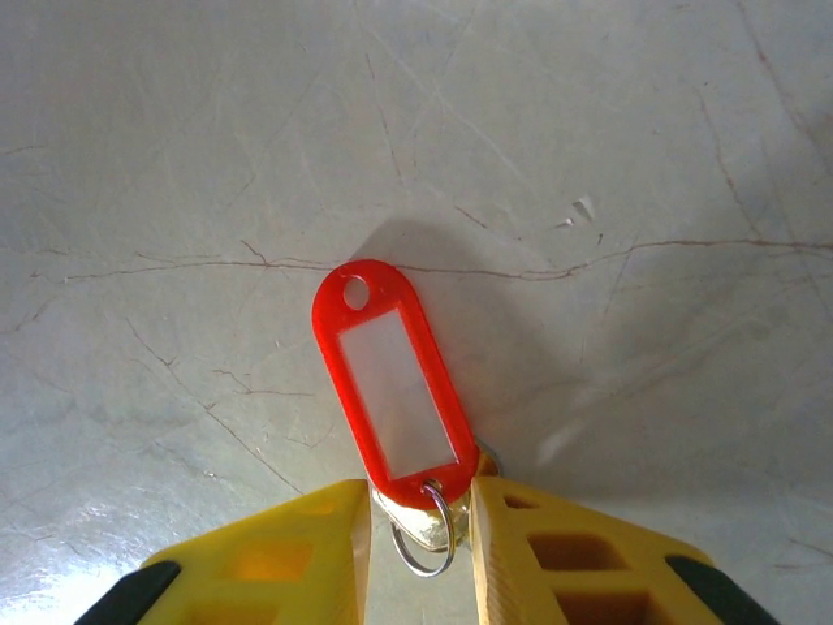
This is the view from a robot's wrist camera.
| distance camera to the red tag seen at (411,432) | 10 cm |
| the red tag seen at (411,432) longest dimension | 4 cm |
